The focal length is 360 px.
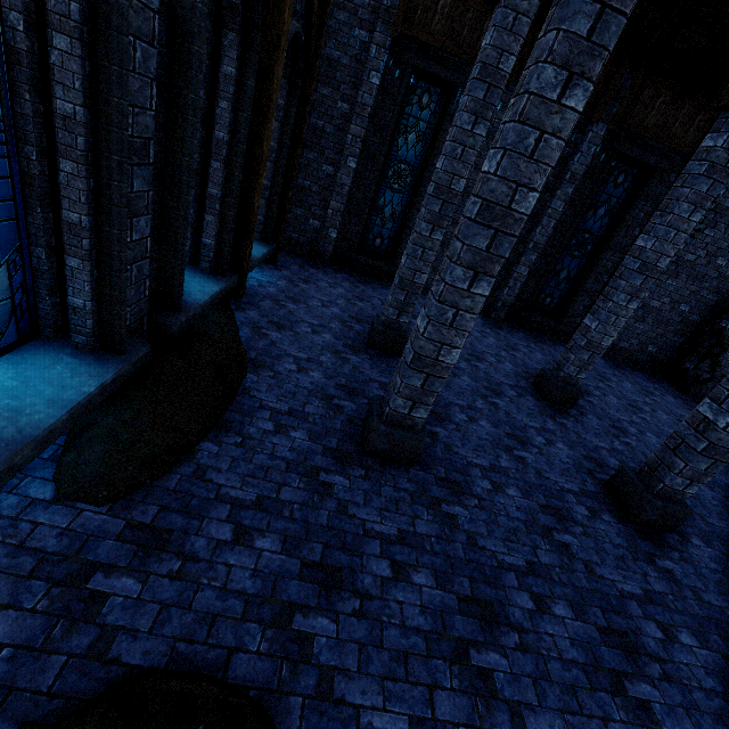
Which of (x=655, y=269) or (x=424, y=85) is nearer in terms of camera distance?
(x=655, y=269)

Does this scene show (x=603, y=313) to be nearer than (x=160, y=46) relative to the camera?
No

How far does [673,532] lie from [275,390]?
619cm

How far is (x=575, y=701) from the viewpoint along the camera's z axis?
9.78ft

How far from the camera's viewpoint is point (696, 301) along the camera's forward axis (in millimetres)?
11672

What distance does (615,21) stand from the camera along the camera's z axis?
268 centimetres

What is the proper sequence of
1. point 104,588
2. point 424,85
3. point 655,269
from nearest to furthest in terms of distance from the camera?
point 104,588 < point 655,269 < point 424,85

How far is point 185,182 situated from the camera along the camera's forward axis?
13.6 feet

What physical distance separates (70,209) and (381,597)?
4.22 metres

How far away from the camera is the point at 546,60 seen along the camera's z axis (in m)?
2.82

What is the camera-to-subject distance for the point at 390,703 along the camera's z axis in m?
2.58

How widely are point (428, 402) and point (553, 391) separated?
4.68m

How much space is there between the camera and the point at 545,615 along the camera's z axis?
3547mm

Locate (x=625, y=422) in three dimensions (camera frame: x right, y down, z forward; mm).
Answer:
(5990, 1318, 8352)

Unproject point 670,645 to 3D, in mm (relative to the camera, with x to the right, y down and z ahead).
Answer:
(3115, 2860, 3713)

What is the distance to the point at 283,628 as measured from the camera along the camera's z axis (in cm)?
276

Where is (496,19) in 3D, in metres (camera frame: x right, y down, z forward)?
(1.81, -4.73, 5.01)

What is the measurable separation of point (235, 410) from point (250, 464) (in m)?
0.89

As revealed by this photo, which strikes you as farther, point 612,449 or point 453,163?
point 612,449

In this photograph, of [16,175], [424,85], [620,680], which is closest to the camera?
[16,175]

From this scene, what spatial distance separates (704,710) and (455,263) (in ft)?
15.2

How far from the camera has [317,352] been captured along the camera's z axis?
6523 mm

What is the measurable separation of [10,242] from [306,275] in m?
7.30
